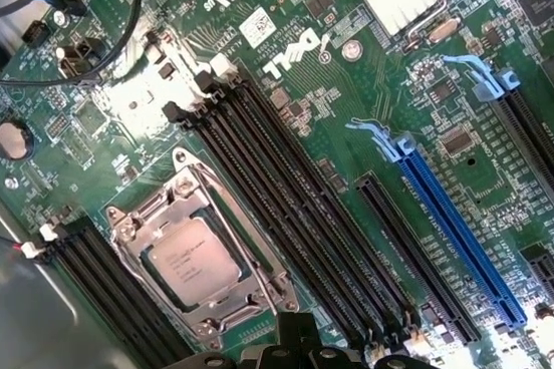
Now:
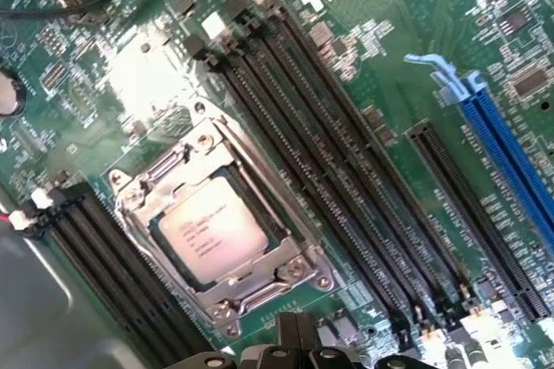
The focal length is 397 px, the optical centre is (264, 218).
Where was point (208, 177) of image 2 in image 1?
[188, 217]
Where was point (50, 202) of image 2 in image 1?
[55, 235]
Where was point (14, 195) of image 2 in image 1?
[26, 224]
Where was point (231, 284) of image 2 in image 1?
[211, 306]
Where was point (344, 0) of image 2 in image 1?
[299, 70]
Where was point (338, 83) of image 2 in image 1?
[296, 139]
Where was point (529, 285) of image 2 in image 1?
[461, 313]
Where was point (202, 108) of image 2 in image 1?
[182, 157]
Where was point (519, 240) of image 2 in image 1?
[455, 273]
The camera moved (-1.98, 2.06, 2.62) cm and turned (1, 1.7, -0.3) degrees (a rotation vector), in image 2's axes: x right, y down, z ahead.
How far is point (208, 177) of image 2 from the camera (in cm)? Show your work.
Same point in image 1: (188, 217)
Lens distortion: small
Without the rotation = (188, 217) rotated by (-1, -1.7, 0.3) degrees = (176, 224)
Shift in y = 224 - 177 = 47 px
Pixels from centre = 224 - 218 = 6 px
Depth = (focal length * move down - pixels from centre * move ahead) / shift = (397 * 2.06 - 6 * 2.62) / 47 = (817.82 - 15.72) / 47 = 802.1 / 47 = 17.1 cm
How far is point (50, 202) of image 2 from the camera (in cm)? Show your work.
Same point in image 1: (55, 235)
Lens distortion: small
Without the rotation = (55, 235) rotated by (-1, -1.7, 0.3) degrees = (39, 241)
Shift in y = 241 - 202 = 39 px
Pixels from centre = 241 - 218 = 23 px
Depth = (focal length * move down - pixels from centre * move ahead) / shift = (397 * 2.06 - 23 * 2.62) / 39 = (817.82 - 60.26) / 39 = 757.56 / 39 = 19.4 cm
